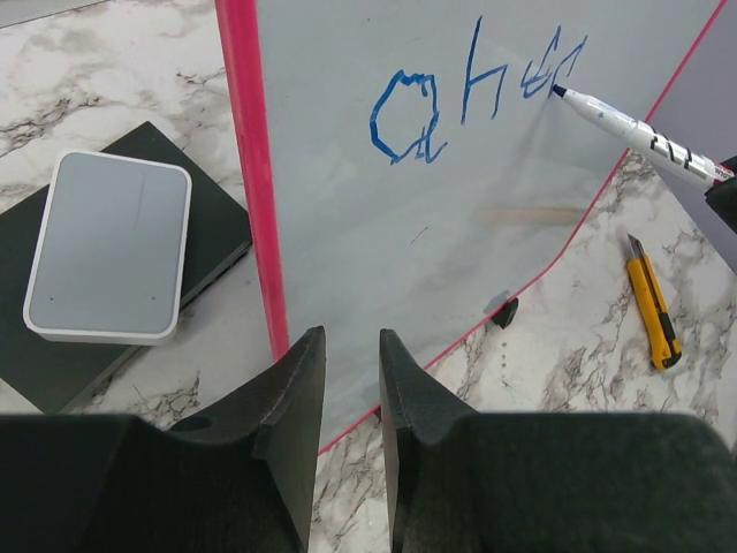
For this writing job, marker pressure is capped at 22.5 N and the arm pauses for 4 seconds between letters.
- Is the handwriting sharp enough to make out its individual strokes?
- Yes, the strokes of the handwriting are clear and easy to make out.
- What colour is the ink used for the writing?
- The ink is blue.
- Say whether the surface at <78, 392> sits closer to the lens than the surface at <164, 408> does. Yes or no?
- Yes
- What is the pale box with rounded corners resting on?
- It is resting on a flat, dark slab.
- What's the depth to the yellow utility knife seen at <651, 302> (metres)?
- ~0.49 meters
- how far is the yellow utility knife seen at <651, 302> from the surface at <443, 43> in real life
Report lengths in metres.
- ~0.48 meters
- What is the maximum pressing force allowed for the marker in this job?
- The marker's pressing force is capped at 22.5 N.
